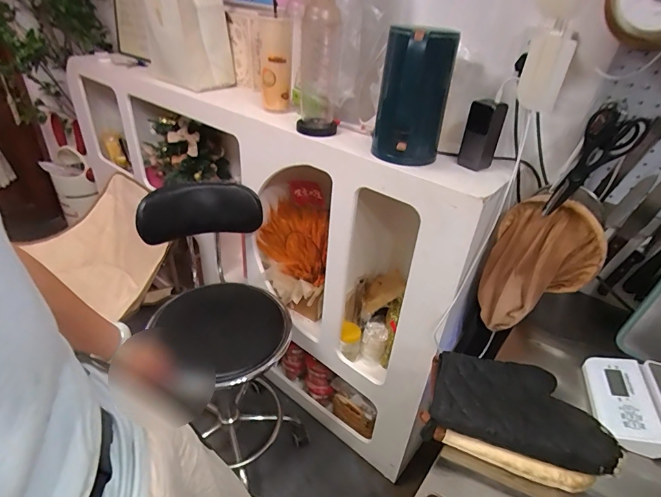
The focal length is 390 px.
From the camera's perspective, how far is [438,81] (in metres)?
0.773

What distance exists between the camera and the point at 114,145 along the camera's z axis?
1884mm

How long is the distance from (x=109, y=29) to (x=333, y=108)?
161.1 cm

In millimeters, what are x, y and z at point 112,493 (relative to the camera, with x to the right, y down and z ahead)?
(-174, 196, 313)

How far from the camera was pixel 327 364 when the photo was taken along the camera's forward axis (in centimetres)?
121.6

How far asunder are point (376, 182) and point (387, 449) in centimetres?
86.5

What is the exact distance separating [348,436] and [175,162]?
3.908ft

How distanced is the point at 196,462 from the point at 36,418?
332 millimetres

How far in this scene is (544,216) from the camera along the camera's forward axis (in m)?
0.723

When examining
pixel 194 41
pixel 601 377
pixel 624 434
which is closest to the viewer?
pixel 624 434

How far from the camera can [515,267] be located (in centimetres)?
78.2

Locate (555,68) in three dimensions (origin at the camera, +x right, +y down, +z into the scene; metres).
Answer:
(0.400, -0.319, 0.697)

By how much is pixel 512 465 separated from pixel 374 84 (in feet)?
2.528

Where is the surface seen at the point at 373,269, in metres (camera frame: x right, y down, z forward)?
(0.137, 0.067, 1.253)

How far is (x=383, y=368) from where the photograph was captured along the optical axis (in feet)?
3.893

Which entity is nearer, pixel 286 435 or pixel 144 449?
pixel 144 449

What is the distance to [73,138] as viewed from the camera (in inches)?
82.98

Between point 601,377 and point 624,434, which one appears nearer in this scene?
point 624,434

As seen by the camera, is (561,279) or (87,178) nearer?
(561,279)

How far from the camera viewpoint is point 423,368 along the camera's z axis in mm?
955

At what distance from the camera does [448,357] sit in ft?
1.902

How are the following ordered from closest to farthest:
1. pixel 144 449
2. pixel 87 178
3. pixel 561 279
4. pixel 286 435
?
pixel 144 449
pixel 561 279
pixel 286 435
pixel 87 178

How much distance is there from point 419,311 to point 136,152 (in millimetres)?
1355
